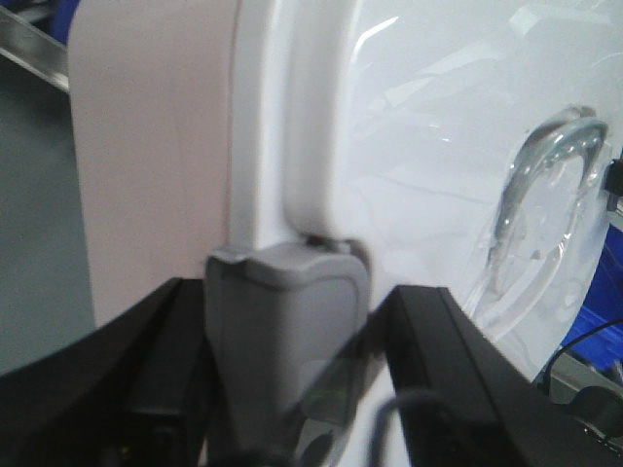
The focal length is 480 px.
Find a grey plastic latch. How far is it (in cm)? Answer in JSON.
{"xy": [286, 305], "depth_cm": 8.7}
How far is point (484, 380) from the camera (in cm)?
7.8
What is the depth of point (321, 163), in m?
0.091
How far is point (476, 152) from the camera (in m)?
0.139
